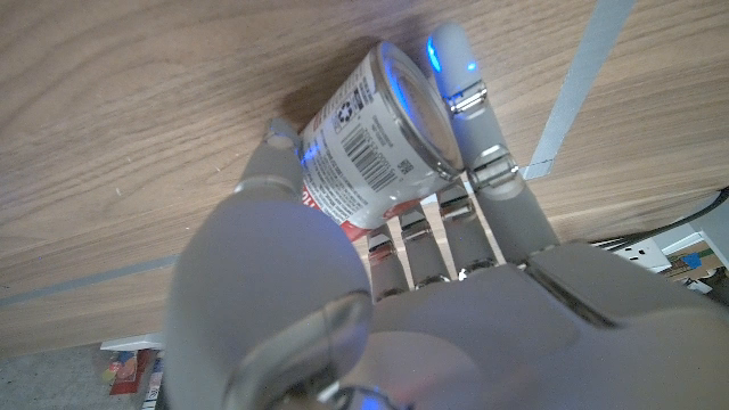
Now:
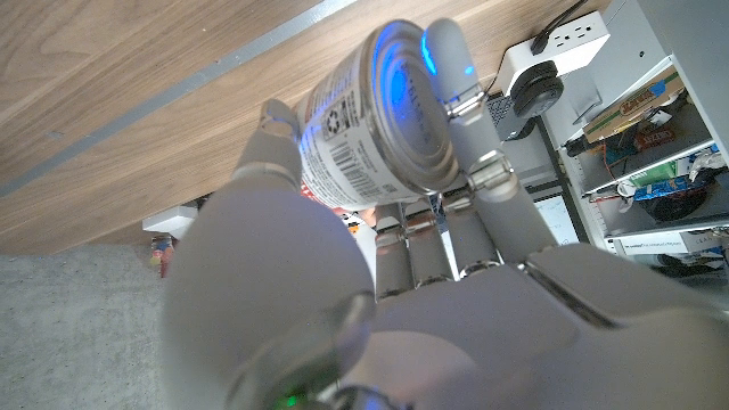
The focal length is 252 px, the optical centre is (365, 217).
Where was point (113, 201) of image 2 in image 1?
[66, 330]
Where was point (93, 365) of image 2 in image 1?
out of view
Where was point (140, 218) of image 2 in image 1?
[99, 340]
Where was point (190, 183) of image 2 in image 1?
[162, 321]
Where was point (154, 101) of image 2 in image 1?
[123, 271]
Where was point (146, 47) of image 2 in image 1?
[117, 236]
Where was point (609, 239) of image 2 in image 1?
out of view
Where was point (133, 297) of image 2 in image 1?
out of view
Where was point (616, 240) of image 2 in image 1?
out of view
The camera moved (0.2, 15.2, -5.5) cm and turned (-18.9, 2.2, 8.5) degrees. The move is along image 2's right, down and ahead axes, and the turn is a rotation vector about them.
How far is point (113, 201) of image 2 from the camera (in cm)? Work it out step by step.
Same point in image 1: (66, 330)
Lens distortion: small, but non-square pixels can throw off triangulation
Depth ≈ 57.0 cm
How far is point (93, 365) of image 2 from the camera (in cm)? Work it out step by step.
Same point in image 1: out of view, so can't triangulate
Depth ≈ 81.0 cm
